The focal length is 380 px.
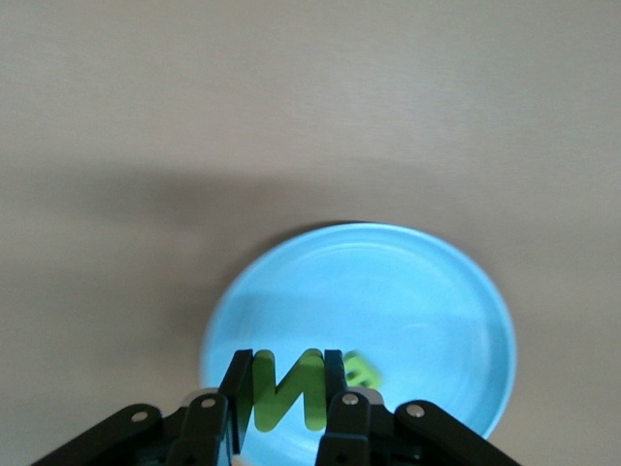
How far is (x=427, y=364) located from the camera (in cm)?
25.9

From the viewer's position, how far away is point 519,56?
222 millimetres

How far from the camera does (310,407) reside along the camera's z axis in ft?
0.48

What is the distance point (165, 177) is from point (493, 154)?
206 millimetres

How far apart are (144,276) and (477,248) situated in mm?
221

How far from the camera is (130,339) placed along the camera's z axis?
0.26 metres

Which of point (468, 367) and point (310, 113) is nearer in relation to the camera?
point (310, 113)

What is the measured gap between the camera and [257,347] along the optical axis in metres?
0.25

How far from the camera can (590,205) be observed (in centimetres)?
24.2

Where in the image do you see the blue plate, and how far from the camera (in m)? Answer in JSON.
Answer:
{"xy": [408, 291], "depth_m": 0.247}

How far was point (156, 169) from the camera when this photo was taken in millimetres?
232

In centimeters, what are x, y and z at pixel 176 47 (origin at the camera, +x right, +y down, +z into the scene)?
(-8.0, -11.0, 21.8)

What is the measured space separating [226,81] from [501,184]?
0.598ft

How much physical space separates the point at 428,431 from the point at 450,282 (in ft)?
0.50

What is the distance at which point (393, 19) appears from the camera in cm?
21.7

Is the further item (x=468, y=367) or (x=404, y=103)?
(x=468, y=367)

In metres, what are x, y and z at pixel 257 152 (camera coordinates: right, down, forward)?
(-0.034, -0.050, 0.231)

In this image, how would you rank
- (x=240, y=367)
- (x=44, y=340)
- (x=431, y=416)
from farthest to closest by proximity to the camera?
(x=44, y=340)
(x=240, y=367)
(x=431, y=416)
